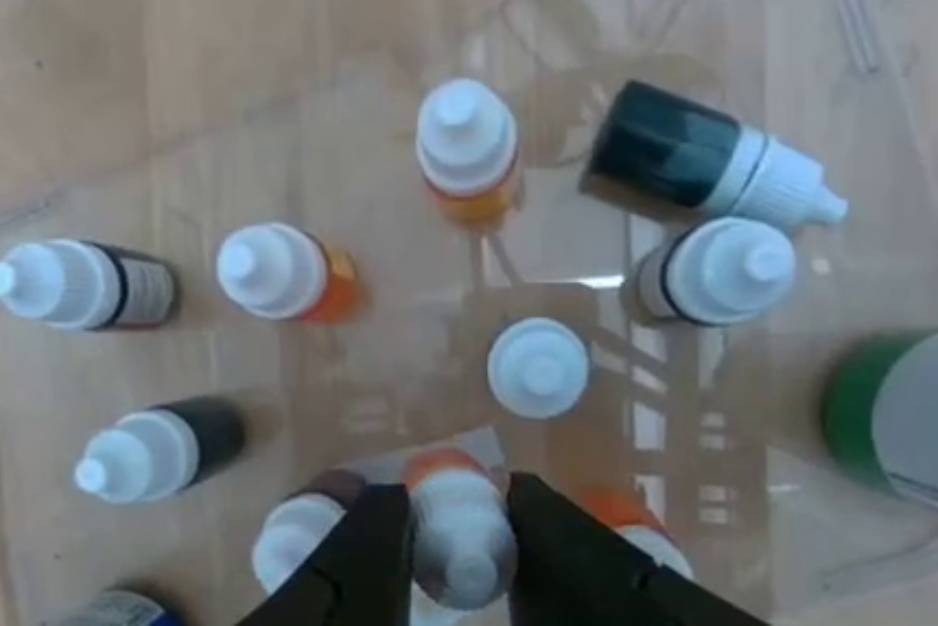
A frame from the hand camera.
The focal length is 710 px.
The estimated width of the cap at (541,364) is 0.02 meters.
